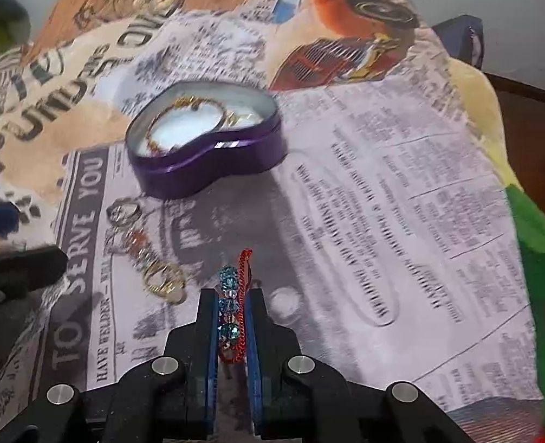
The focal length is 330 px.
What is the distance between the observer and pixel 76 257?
0.162 meters

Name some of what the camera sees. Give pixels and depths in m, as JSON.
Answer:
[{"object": "purple heart-shaped tin", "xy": [214, 169], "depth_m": 0.199}]

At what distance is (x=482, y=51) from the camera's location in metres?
1.003

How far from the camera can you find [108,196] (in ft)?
0.657

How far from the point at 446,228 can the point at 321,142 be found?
10.0cm

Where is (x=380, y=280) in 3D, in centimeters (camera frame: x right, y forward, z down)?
(5.0, 14.8, 2.7)

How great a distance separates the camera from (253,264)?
15.6 centimetres

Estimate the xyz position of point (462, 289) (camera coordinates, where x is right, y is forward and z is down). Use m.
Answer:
(0.096, 0.146, 0.033)

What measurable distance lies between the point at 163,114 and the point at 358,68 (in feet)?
0.686

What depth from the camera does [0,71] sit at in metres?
0.711

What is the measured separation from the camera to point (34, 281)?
107 mm

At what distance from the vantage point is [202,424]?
0.205 feet

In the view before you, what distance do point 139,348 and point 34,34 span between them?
1.833m

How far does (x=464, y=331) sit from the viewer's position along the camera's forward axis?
0.128 m

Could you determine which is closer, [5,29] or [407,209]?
[407,209]

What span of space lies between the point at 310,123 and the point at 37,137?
0.701 ft

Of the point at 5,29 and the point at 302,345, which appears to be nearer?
the point at 302,345

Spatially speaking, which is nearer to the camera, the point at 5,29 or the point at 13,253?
the point at 13,253
